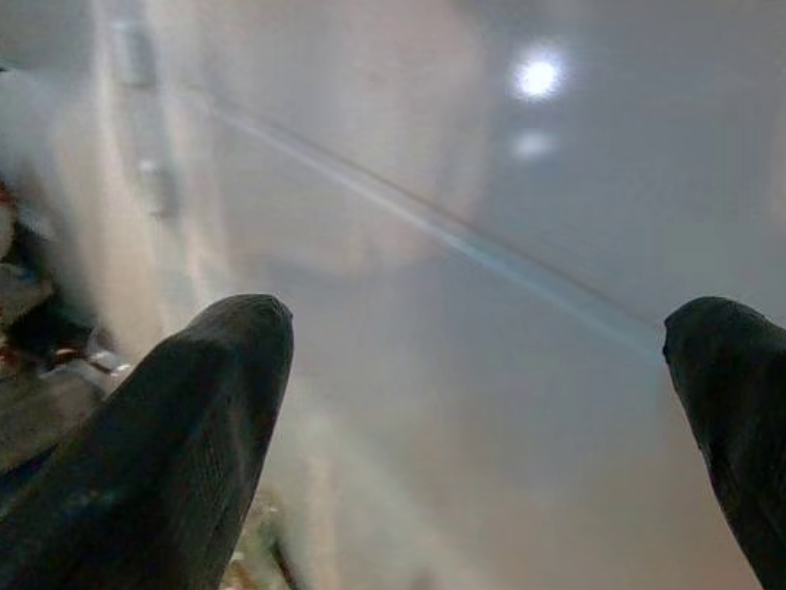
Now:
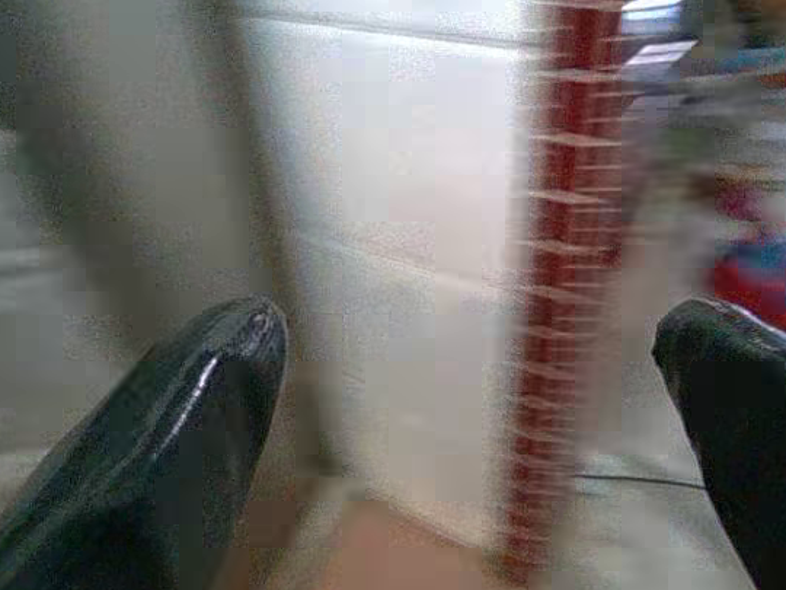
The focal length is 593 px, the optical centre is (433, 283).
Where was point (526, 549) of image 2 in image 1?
out of view
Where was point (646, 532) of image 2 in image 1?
out of view
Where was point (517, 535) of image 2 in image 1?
out of view
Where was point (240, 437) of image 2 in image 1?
on the gripper
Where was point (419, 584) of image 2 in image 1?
out of view
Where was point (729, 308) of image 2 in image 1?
on the gripper
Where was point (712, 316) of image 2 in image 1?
on the gripper
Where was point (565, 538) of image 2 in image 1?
out of view
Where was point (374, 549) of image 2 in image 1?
out of view
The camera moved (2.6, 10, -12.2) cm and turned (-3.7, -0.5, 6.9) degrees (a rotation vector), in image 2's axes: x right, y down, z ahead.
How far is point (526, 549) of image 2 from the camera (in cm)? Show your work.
Match in image 1: out of view, so can't triangulate
Estimated depth ≈ 79.7 cm
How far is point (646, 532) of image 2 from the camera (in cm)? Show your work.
Match in image 1: out of view, so can't triangulate
Estimated depth ≈ 87.0 cm
